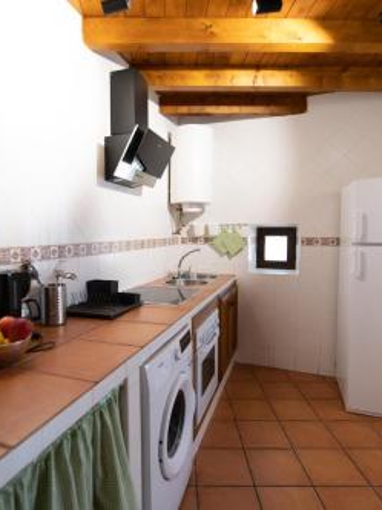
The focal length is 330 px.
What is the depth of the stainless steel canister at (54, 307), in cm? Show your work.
Edge pixels: (54, 282), (55, 326)
Real span: about 18.0 cm
Span in the image = sqrt((55 - 54)^2 + (326 - 282)^2) = 44 px
Depth = focal length * real span / span in the image = 330 * 18.0 / 44 = 135.0 cm
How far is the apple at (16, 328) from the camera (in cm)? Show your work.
Edge pixels: (4, 335), (31, 334)
Real span: about 8.1 cm
Span in the image = sqrt((31 - 4)^2 + (335 - 334)^2) = 27 px
Depth = focal length * real span / span in the image = 330 * 8.1 / 27 = 99.0 cm
